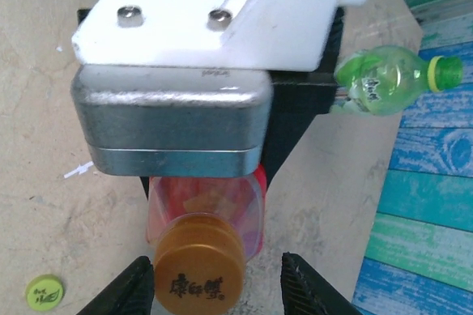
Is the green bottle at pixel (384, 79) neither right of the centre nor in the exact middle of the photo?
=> no
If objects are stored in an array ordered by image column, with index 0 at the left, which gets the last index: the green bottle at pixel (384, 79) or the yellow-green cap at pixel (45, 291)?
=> the green bottle
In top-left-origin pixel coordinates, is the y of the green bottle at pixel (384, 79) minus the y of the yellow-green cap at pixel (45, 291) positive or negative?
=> negative
